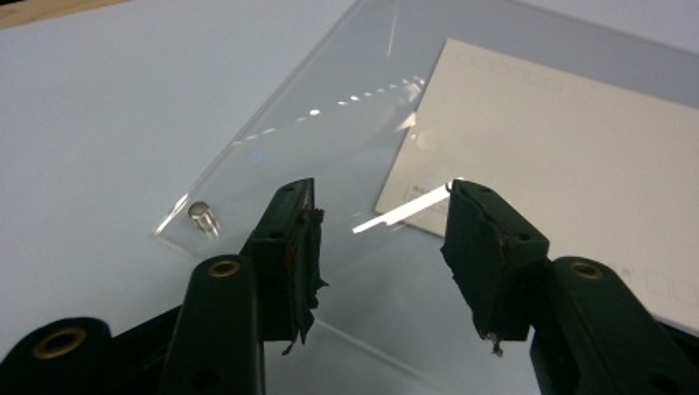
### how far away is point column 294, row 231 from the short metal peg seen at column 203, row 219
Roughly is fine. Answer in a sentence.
The straight-line distance between the short metal peg seen at column 203, row 219 and point column 294, row 231 is 0.09 m.

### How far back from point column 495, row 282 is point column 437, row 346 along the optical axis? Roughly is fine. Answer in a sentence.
Taking point column 495, row 282 as the reference, point column 437, row 346 is farther away by 0.05 m.

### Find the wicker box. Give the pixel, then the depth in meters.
I don't see any wicker box in this image.

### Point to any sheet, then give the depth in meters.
column 330, row 139, 0.18 m

